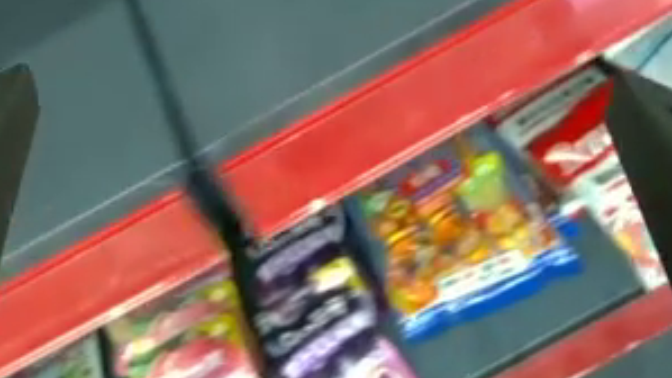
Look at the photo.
**Question:** Need the closer of the surface at (111,75) and the surface at (414,122) to the camera.
**Answer:** The surface at (414,122).

**Question:** Which has the lower depth value, the surface at (473,64) or the surface at (252,284)?
**Answer:** The surface at (473,64).

**Question:** Compare the depth of the surface at (428,73) and the surface at (605,311). Which is farther?
**Answer:** The surface at (605,311).

**Question:** What's the z-distance of the surface at (1,106) from the camera in mm?
**Answer:** Around 107mm.

**Question:** Say how far the surface at (252,284) is from the surface at (111,75). Measure in mm.
**Answer:** Around 414mm.

**Question:** How much is the distance from the surface at (1,106) to the surface at (605,311) in mm?
**Answer:** Around 624mm.

